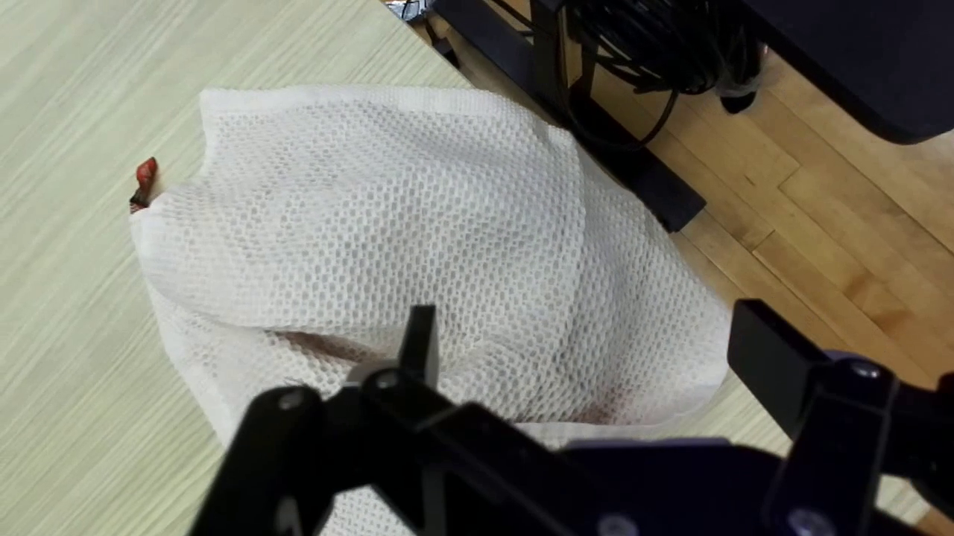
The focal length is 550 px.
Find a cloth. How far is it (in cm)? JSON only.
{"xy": [388, 223], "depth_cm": 27.2}
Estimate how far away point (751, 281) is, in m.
0.98
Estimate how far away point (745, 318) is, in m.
0.15
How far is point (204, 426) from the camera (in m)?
0.33
